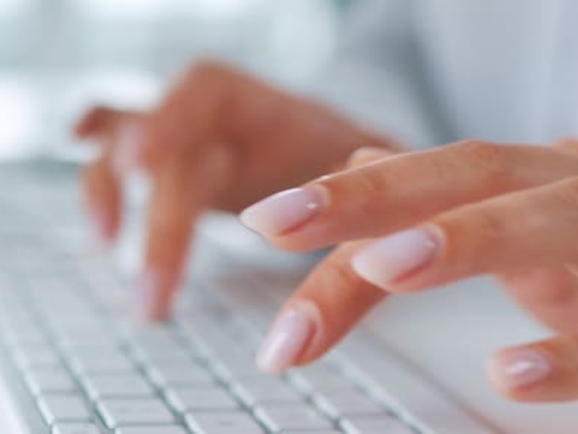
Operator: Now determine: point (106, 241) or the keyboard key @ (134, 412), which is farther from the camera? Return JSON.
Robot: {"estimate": "point (106, 241)"}
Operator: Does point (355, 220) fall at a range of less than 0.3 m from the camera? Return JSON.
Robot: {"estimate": false}
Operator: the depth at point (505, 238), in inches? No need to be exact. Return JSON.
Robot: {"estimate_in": 14}
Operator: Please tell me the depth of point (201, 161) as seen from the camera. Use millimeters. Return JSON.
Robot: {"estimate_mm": 562}
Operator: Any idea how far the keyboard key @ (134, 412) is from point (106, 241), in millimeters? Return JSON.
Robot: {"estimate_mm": 173}
